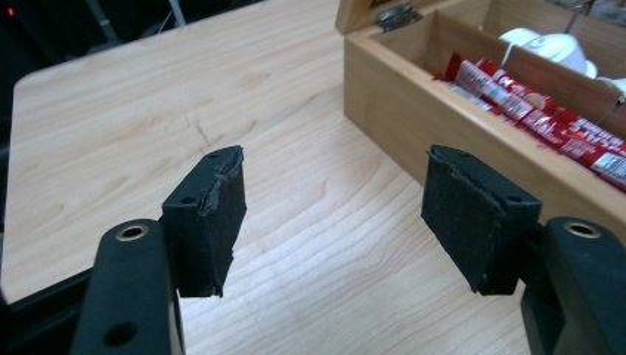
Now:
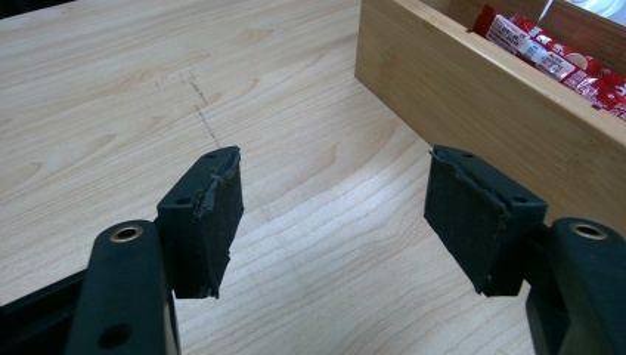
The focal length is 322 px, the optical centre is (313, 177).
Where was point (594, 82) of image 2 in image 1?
[549, 120]
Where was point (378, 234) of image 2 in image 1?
[363, 263]
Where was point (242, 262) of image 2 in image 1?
[240, 291]
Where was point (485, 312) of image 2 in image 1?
[461, 335]
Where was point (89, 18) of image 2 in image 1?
[107, 70]
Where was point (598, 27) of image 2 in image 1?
[552, 70]
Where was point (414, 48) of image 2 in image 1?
[390, 92]
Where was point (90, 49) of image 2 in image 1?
[107, 98]
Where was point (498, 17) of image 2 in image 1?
[464, 62]
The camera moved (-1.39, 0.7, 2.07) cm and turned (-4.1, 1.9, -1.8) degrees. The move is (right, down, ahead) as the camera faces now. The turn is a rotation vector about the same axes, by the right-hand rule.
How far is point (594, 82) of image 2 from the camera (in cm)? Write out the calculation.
In image 1: (549, 120)
Lens distortion: small
Corrected for the turn = (549, 120) rotated by (4.1, -1.9, 1.8) degrees = (538, 105)
Shift in x = 538 − 594 = -56 px
Pixels from centre = 538 − 313 = 225 px
Depth = (focal length × move right − pixels from centre × move ahead) ÷ shift = (322 × (-1.39) − 225 × 2.07) ÷ (-56) = (-447.58 − 465.75) ÷ (-56) = -913.33 ÷ (-56) = 16.3 cm
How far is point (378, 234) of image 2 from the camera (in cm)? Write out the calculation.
In image 1: (363, 263)
Lens distortion: small
Corrected for the turn = (363, 263) rotated by (4.1, -1.9, 1.8) degrees = (349, 240)
Shift in x = 349 − 378 = -29 px
Pixels from centre = 349 − 313 = 36 px
Depth = (focal length × move right − pixels from centre × move ahead) ÷ shift = (322 × (-1.39) − 36 × 2.07) ÷ (-29) = (-447.58 − 74.52) ÷ (-29) = -522.1 ÷ (-29) = 18.0 cm
